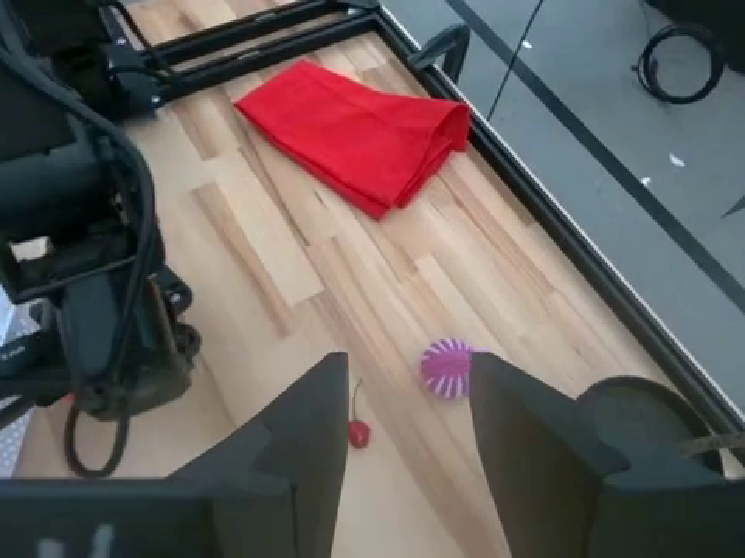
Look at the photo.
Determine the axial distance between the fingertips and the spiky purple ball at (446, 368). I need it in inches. 11.7 in
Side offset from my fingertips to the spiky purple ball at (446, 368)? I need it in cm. 5.8 cm to the right
